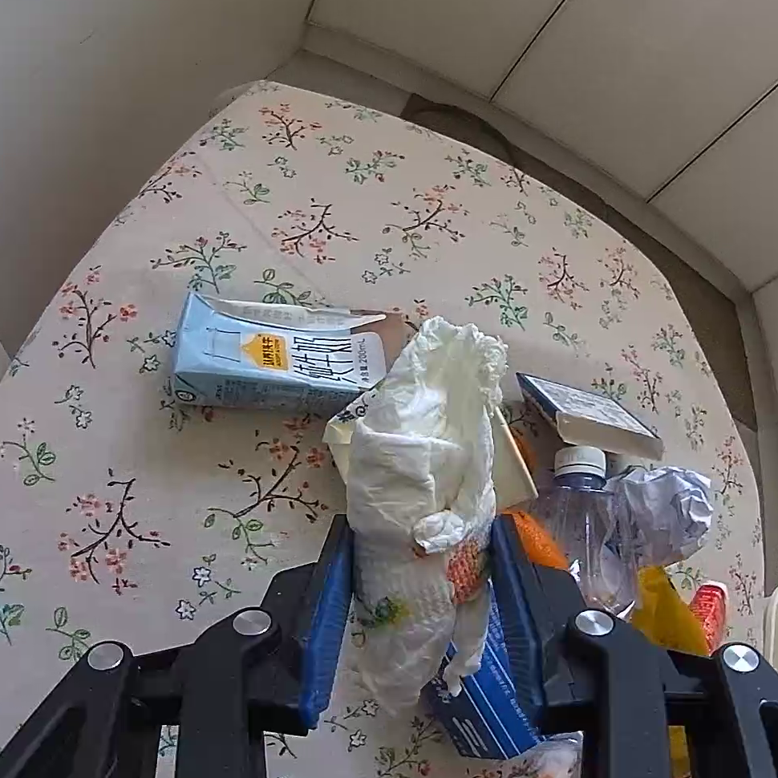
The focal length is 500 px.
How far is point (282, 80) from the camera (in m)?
0.746
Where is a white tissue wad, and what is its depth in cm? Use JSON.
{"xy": [419, 473], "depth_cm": 10.1}
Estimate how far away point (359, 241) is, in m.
0.312
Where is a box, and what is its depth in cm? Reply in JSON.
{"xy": [482, 719], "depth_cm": 17.2}
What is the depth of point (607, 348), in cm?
37.6
